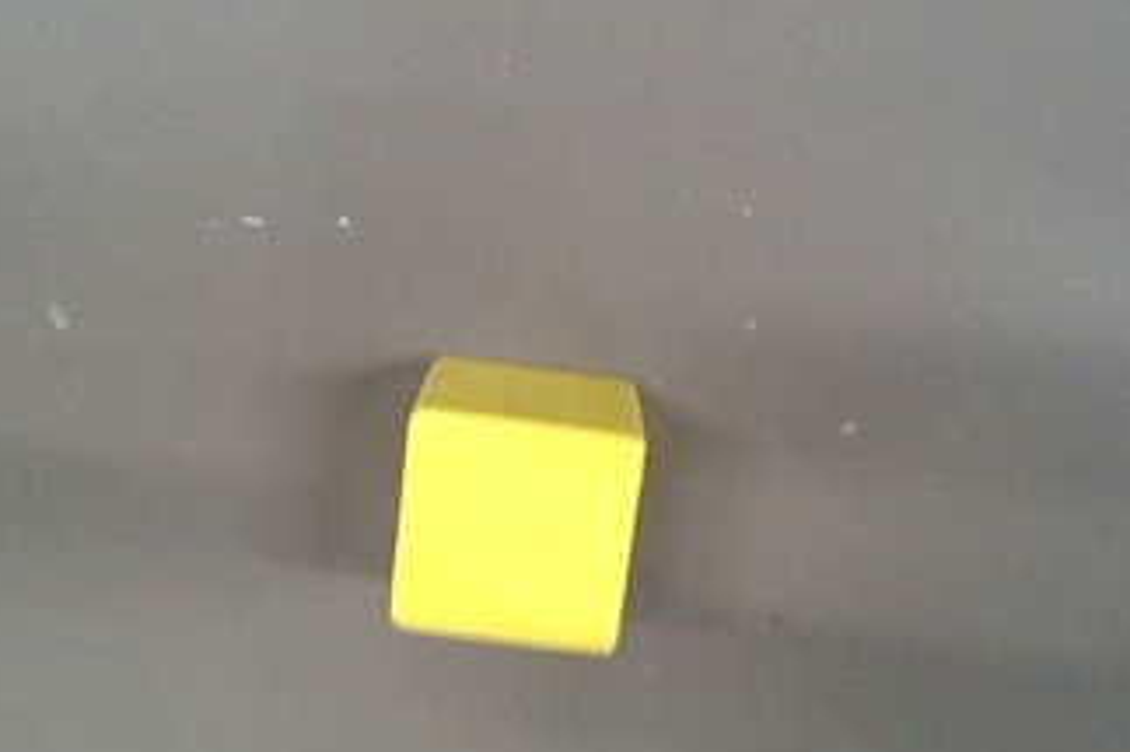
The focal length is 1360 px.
I'd like the distance from the camera to the block. [centimeters] Round it.

29 centimeters

How far should the jaws open to grab the block, in centimeters? Round it.

5 centimeters

